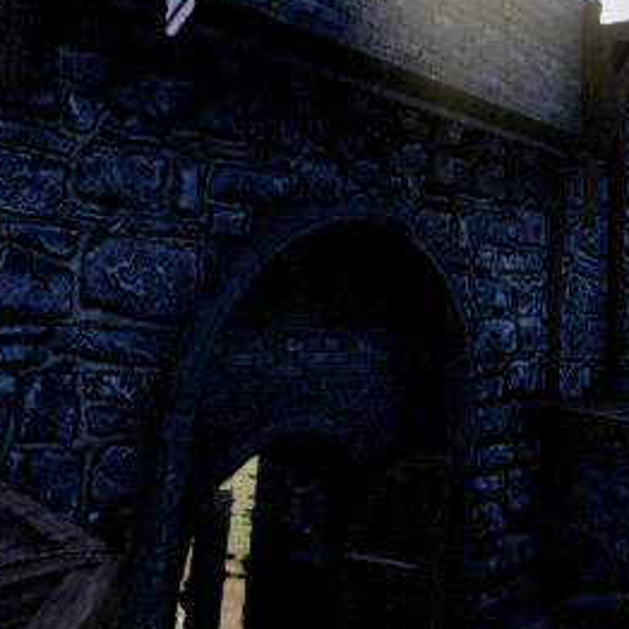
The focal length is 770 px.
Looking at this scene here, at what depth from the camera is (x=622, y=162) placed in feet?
47.4

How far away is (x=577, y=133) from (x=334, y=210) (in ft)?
18.5

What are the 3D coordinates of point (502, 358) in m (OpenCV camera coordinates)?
(2.95, 0.58, 12.34)

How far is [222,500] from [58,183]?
359 centimetres

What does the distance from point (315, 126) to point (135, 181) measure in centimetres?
255

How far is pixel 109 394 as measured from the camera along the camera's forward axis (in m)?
7.70

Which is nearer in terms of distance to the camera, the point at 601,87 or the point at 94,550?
the point at 94,550

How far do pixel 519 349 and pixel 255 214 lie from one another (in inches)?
232

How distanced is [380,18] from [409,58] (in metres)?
0.72

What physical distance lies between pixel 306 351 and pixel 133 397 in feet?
10.9

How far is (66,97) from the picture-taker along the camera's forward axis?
6945 mm

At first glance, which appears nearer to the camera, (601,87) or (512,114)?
(512,114)

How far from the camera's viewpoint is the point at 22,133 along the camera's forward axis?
673 centimetres

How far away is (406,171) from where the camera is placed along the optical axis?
1037 cm

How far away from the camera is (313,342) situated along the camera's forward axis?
10.8 metres

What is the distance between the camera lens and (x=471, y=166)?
37.0ft

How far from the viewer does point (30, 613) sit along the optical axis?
4360 mm

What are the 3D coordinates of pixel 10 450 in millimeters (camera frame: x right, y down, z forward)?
(-2584, 1055, 7125)

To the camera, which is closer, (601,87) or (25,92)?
(25,92)

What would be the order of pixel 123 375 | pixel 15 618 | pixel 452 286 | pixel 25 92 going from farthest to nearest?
1. pixel 452 286
2. pixel 123 375
3. pixel 25 92
4. pixel 15 618

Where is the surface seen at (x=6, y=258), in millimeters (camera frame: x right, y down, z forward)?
(-2661, -549, 6820)

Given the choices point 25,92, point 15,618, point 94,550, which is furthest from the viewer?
point 25,92

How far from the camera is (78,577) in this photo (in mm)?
4756
